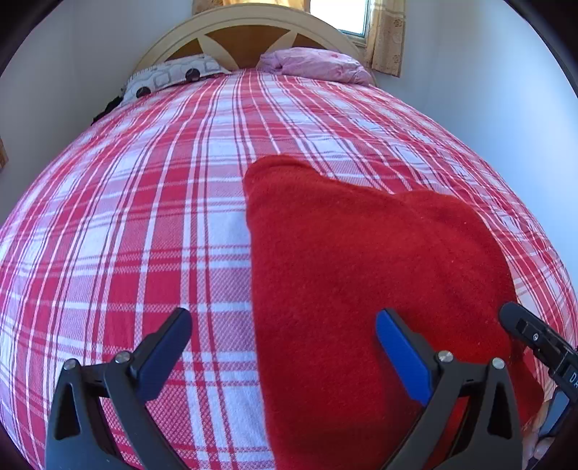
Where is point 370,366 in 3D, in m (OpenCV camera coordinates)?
(0.046, 0.061, 0.097)

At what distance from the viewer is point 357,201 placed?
171 mm

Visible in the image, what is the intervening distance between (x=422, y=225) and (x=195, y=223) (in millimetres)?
203

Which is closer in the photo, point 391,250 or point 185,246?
point 391,250

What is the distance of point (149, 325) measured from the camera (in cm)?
14.0

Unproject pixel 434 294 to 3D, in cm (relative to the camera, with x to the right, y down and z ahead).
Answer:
(9.9, 3.1, 11.8)

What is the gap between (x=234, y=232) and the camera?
0.203 metres

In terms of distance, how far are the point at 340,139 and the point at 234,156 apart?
0.197 metres

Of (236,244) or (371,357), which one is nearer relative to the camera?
(371,357)

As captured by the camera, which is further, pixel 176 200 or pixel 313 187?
pixel 176 200

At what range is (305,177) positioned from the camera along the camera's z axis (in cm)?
18.5

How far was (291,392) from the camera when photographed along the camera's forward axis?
9.2 centimetres

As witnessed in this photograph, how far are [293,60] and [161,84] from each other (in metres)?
0.699

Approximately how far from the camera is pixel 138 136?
37.7 centimetres

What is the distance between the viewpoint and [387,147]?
368 millimetres

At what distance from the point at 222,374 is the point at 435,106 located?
2.173 meters

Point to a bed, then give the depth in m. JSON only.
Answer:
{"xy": [151, 202], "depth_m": 0.224}

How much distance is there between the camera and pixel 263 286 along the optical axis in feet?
0.431

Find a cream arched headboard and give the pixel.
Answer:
(252, 32)
